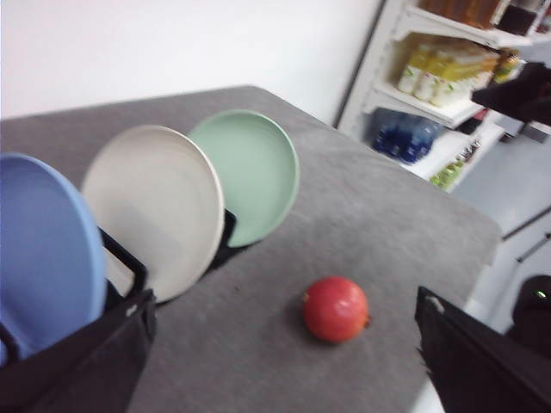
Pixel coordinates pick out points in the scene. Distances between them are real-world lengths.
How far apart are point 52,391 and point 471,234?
86.9cm

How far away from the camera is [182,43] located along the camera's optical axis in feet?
3.017

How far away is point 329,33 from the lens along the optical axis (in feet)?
4.569

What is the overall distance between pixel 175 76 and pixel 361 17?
0.877m

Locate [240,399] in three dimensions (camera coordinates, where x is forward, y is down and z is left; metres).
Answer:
(0.409, 0.202, 0.048)

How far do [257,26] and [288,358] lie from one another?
0.930m

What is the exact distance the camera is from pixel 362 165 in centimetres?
95.3

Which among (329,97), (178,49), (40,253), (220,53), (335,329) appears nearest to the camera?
(40,253)

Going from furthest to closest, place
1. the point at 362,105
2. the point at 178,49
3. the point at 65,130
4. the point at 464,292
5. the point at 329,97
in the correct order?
the point at 362,105 → the point at 329,97 → the point at 178,49 → the point at 65,130 → the point at 464,292

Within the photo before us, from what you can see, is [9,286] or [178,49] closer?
[9,286]

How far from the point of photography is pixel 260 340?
476 millimetres

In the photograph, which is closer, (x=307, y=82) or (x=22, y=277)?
(x=22, y=277)

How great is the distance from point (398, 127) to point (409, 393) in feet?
5.311

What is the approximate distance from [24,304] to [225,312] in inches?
8.47

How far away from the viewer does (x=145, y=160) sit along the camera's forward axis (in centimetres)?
48.6

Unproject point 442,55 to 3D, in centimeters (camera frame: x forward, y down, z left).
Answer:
(159.7, -61.1, -63.5)

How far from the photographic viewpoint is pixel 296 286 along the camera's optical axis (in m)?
0.569

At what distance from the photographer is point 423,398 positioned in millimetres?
478

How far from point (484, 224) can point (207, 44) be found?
0.788 meters

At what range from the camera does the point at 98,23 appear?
0.735m

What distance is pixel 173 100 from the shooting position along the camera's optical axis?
958mm

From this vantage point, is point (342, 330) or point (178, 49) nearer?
point (342, 330)

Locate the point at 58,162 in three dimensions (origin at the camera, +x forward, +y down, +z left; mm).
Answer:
(640, -71, 370)
